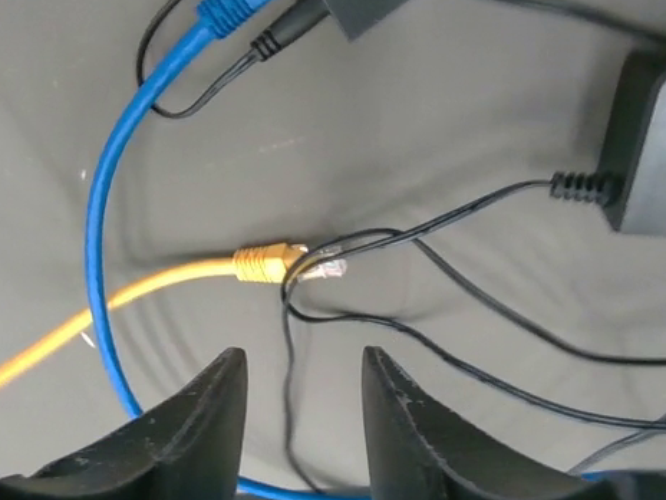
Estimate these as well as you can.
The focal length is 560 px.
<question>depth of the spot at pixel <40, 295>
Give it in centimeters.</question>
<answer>Close to 25.9 cm.</answer>
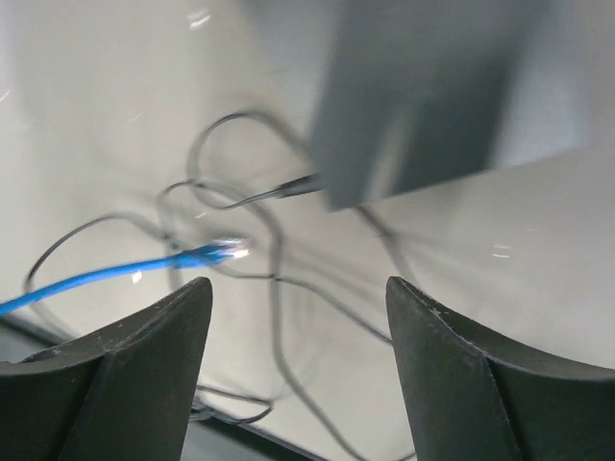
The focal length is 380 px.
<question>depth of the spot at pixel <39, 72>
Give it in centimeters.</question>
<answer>Close to 22.2 cm.</answer>
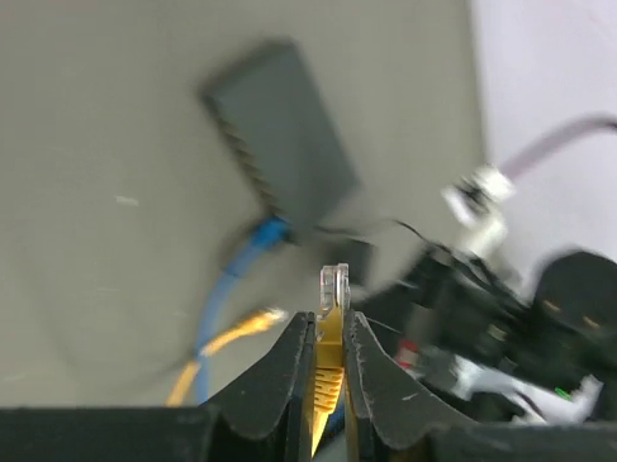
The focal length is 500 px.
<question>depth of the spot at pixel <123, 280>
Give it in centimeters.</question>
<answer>Close to 39.4 cm.</answer>
